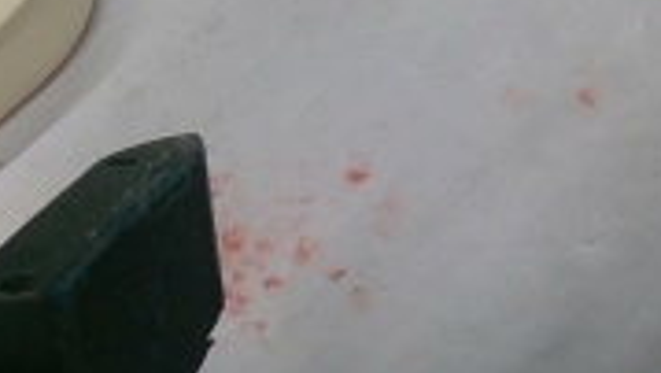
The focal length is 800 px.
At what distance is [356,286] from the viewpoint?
0.14 meters

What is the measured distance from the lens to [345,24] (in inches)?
7.08

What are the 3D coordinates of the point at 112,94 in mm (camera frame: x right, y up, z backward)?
(-49, 21, -199)

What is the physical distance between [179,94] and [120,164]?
8.6 centimetres

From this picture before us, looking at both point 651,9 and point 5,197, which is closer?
point 651,9

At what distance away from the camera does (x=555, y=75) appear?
0.15 m

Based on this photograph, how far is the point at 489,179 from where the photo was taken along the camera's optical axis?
5.64 inches

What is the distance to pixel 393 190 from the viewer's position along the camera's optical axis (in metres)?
0.15

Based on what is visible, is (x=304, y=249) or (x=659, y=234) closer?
(x=659, y=234)

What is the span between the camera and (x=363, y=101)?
0.17 metres

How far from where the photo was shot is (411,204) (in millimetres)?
147

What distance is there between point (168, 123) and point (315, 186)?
1.73 inches

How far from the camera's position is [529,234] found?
0.13m

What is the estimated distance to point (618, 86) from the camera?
142 mm

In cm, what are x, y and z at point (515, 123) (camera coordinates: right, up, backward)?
(3.5, 1.2, -14.8)

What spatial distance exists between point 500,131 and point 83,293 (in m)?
0.09

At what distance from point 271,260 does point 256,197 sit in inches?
0.62

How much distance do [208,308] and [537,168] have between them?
64mm

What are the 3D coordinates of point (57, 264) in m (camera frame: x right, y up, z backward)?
(-0.025, -0.007, -0.080)

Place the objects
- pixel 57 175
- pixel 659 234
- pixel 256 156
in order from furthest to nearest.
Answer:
1. pixel 57 175
2. pixel 256 156
3. pixel 659 234

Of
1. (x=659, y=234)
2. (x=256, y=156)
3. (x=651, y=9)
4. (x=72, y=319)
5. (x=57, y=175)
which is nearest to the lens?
(x=72, y=319)

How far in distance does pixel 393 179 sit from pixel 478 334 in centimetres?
3.7

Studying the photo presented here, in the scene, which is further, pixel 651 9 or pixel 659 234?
pixel 651 9
